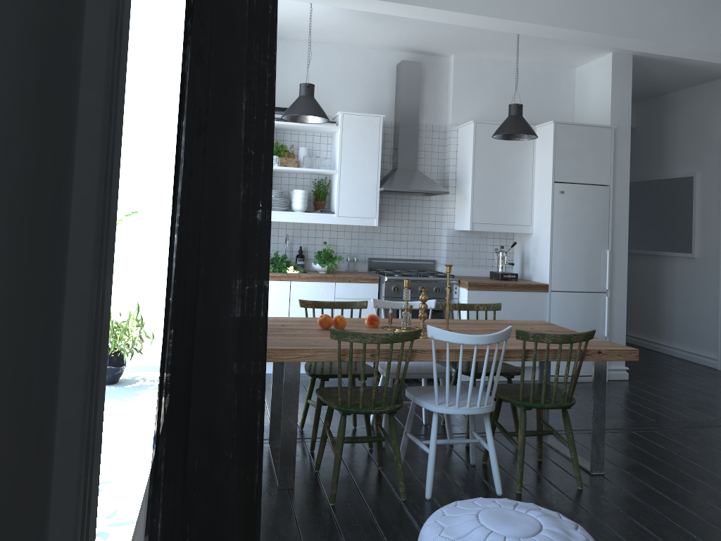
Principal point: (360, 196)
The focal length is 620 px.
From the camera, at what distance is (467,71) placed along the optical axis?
627cm

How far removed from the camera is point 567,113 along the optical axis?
6.51m

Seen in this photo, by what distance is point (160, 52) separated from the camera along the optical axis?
2.28 m

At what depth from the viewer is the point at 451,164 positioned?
620cm

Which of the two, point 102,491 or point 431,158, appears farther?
point 431,158

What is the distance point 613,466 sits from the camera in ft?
11.7

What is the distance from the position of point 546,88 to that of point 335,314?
3.21 meters

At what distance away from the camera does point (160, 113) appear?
7.46 feet

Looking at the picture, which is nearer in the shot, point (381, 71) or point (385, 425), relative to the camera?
point (385, 425)

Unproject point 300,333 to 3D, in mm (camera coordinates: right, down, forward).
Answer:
(-331, 754, 3414)

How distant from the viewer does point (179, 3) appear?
2305mm

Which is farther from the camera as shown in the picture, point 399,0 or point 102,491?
point 399,0

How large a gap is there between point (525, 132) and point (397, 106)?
1.48 meters

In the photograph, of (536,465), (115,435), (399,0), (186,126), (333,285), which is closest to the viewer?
(186,126)

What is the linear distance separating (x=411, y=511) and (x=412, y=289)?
2.72 m

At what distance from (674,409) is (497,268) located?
1875 mm

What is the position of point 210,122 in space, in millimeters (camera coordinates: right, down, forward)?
(-82, -41, 341)

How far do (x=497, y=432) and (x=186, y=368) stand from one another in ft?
13.8

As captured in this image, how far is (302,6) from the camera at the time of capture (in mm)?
5100

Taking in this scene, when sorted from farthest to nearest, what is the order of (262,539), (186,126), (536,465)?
(536,465), (262,539), (186,126)

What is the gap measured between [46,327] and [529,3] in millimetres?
4076

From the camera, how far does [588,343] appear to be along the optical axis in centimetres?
351

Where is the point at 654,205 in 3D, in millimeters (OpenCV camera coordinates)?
(3594, 107, 7581)
